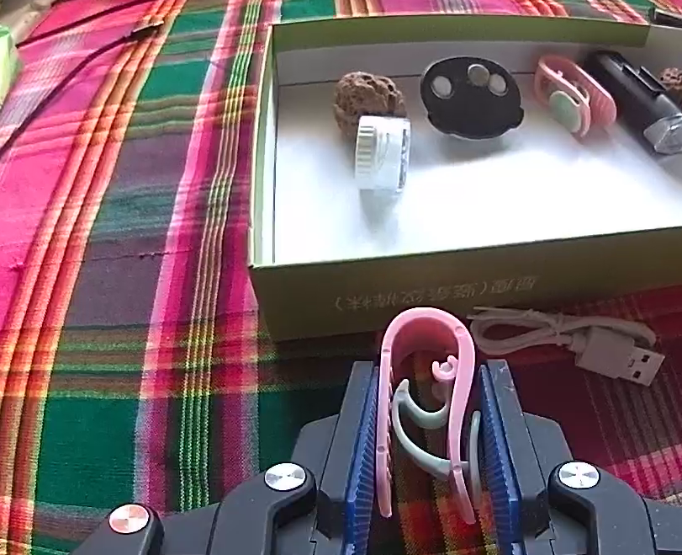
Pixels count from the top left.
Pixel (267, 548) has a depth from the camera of 6.6 centimeters.
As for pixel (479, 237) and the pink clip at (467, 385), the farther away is pixel (479, 237).
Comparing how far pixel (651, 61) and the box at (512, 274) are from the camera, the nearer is the box at (512, 274).
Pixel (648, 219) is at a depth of 18.3 centimeters.
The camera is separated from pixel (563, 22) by 22.3 centimeters.
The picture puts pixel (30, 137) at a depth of 24.3 centimeters.
